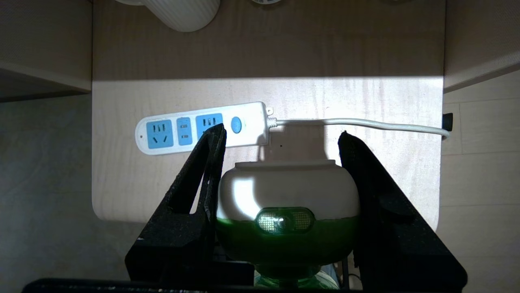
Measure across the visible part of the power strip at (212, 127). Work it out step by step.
True span ≈ 17.1 cm
Opposite edges: (135, 135), (266, 122)
Span in pixels = √((266 − 135)² + (135 − 122)²) = 132 px
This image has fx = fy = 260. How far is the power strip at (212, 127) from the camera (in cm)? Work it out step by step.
Distance = focal length × true span ÷ span in pixels = 260 × 17.1 ÷ 132 = 33.7 cm
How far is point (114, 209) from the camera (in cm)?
38.1
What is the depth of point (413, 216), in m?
0.073
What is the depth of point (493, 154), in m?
1.007
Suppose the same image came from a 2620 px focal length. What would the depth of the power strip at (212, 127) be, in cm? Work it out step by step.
Distance = focal length × true span ÷ span in pixels = 2620 × 17.1 ÷ 132 = 339.4 cm
